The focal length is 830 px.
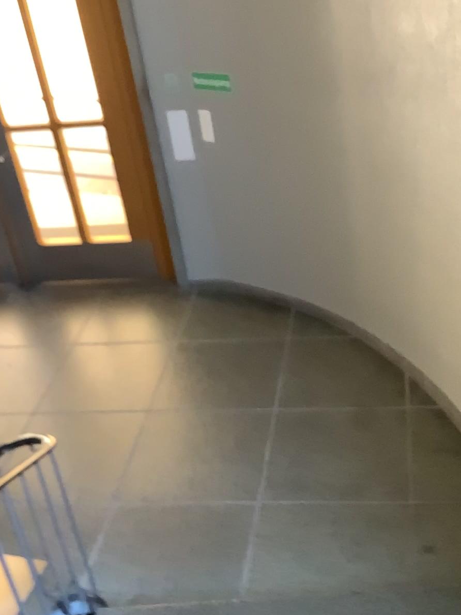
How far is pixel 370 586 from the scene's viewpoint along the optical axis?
3.42 meters

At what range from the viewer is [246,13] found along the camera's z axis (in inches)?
179

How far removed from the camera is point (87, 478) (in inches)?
172

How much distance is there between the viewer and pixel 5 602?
264 cm

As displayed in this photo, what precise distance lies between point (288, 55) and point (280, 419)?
1.99 meters

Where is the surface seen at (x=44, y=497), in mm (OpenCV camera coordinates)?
(-913, 932, 4190)

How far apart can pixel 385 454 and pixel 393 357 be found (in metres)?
0.79

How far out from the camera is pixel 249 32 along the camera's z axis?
15.1ft

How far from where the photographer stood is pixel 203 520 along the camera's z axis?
4.01 metres

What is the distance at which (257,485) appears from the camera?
416 cm

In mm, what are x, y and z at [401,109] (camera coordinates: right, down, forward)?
(809, -938, 3860)

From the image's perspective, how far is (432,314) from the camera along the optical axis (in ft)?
13.8

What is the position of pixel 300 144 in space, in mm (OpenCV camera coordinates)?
(401, -936, 4712)

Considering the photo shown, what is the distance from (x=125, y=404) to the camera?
483cm
